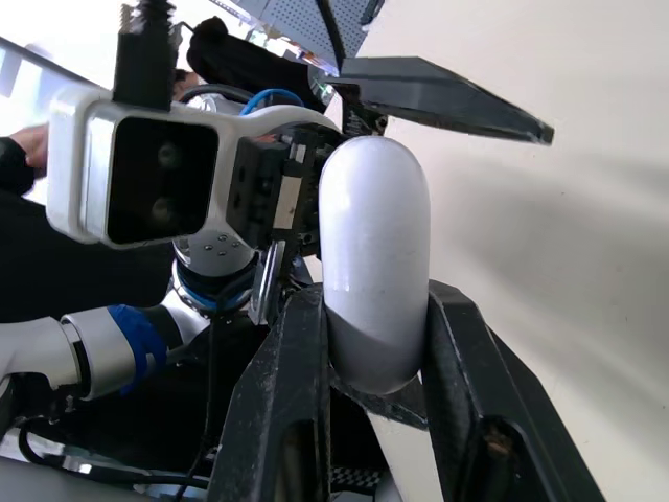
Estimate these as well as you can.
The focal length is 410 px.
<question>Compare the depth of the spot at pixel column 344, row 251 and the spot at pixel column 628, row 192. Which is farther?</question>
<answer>the spot at pixel column 628, row 192</answer>
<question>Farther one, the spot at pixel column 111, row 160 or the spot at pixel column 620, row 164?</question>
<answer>the spot at pixel column 620, row 164</answer>
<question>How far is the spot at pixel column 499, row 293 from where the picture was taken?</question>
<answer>9.5 in</answer>
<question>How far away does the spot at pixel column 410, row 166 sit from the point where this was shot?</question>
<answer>3.1 in</answer>
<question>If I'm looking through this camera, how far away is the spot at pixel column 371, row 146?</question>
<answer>3.1 in</answer>
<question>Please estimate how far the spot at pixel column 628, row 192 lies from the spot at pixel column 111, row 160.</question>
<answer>8.9 in</answer>
